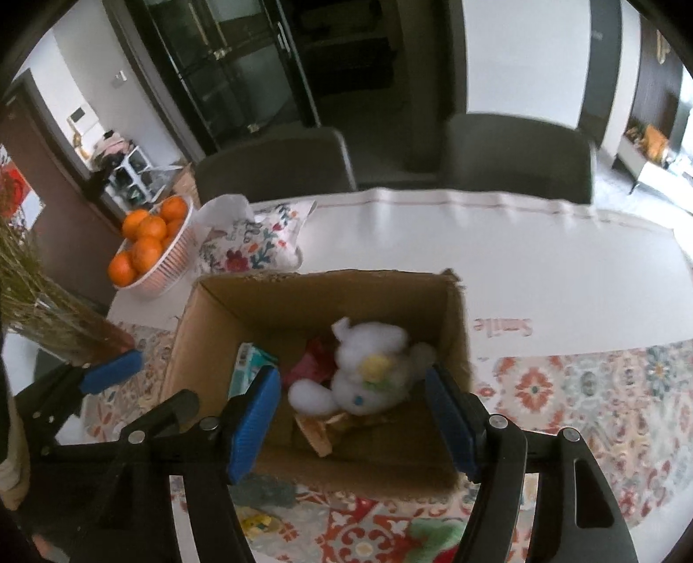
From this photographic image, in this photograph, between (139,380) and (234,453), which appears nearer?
(234,453)

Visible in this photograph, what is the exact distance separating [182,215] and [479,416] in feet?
2.024

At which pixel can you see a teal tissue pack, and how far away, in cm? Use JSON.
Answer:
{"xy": [245, 362], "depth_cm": 27.0}

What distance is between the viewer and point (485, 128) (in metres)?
0.394

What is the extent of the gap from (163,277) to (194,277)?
0.081 m

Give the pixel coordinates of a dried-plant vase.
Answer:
(54, 311)

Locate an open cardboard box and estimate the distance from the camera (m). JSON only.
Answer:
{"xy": [322, 294], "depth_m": 0.222}

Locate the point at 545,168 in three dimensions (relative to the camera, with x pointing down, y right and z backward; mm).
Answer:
(-232, 390, -395)

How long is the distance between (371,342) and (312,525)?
0.231m

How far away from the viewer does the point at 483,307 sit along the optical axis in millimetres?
312

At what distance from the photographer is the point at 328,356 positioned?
291mm

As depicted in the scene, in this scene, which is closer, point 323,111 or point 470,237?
point 470,237

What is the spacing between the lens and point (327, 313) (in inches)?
9.86

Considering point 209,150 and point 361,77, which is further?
point 209,150

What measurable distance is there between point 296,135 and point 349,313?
0.374 m

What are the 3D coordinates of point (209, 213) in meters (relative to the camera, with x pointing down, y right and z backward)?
(-0.111, -0.216, -0.381)

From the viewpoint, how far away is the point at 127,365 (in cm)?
14.1

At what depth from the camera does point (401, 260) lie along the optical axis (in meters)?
0.377

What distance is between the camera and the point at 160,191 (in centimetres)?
128.8

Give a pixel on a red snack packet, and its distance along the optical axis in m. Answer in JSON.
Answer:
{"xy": [309, 362], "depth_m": 0.283}

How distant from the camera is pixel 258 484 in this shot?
0.228m

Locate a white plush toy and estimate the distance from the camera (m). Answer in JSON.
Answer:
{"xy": [370, 368], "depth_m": 0.215}
